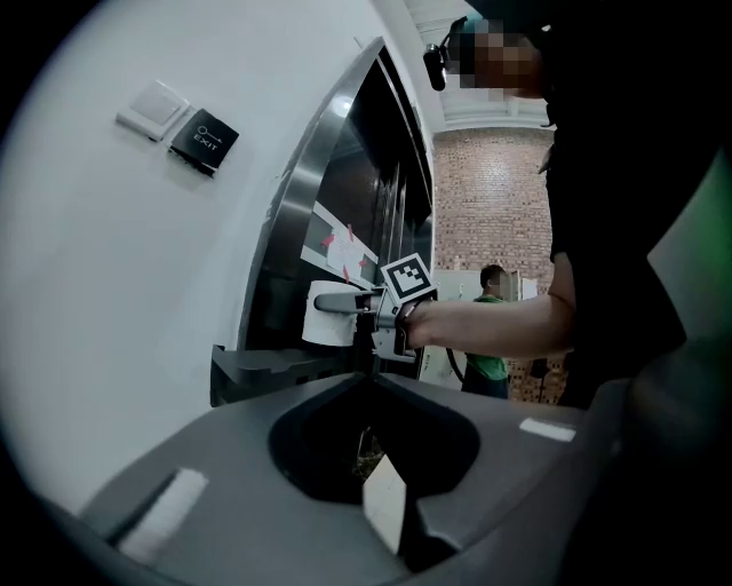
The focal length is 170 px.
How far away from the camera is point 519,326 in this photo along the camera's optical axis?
0.180 metres

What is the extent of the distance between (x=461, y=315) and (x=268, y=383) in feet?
0.822

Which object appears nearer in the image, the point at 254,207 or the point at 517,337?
the point at 517,337

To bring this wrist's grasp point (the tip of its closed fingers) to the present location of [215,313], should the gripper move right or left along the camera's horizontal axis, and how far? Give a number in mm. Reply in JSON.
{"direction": "left", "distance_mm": 236}

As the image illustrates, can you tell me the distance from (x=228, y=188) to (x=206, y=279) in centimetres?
15.3

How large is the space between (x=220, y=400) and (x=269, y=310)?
15.2 cm

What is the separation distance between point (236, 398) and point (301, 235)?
289mm

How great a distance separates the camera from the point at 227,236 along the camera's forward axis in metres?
0.223

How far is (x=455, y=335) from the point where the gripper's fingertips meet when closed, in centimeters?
15.9

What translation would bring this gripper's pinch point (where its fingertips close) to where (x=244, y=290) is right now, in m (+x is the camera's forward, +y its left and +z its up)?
(0.131, 0.204, 0.056)

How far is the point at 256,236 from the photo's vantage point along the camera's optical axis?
0.845ft

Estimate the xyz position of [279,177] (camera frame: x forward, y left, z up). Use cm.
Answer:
(27.1, 16.6, 21.6)

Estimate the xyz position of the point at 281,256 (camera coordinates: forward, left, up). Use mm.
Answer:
(277, 147, 60)

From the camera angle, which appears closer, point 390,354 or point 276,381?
point 276,381

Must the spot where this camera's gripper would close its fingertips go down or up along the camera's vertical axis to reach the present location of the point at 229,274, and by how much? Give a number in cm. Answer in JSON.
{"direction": "up", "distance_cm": 8.1}

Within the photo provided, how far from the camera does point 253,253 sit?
9.99 inches

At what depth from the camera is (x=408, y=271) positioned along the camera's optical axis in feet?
0.825

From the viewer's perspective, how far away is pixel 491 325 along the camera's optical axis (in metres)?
0.197

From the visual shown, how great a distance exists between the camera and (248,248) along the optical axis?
0.249 metres

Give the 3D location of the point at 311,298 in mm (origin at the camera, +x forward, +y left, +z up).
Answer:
(272, 90, -10)

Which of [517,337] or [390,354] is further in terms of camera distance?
[390,354]

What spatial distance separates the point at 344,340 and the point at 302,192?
0.947 feet

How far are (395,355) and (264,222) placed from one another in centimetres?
30.5

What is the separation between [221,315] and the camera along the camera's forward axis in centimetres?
21.6

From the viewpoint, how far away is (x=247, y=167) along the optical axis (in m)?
0.231
